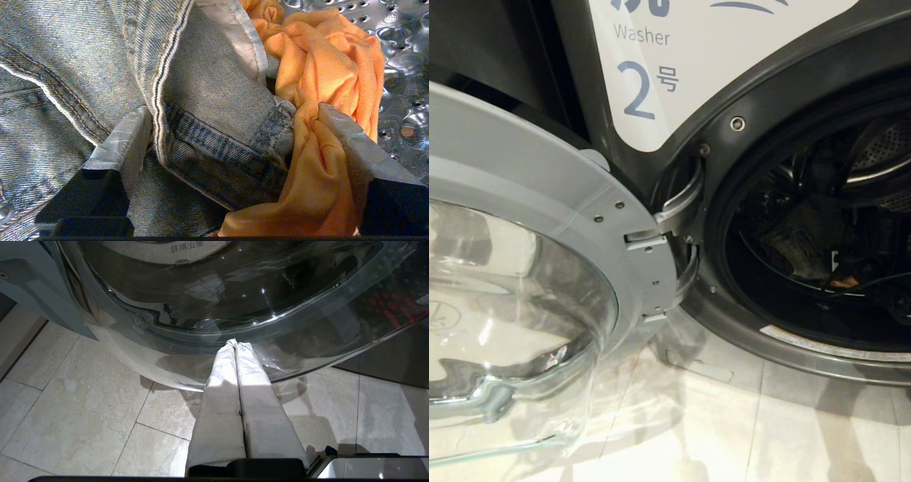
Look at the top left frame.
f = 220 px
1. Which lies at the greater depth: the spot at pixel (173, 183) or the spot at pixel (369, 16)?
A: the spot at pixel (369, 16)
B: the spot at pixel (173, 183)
A
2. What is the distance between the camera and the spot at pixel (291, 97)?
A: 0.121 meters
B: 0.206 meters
A
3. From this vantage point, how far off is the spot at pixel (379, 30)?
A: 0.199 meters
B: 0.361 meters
A
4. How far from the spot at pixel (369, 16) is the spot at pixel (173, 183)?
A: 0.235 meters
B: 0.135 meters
A
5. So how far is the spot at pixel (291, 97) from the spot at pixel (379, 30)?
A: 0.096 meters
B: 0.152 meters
B
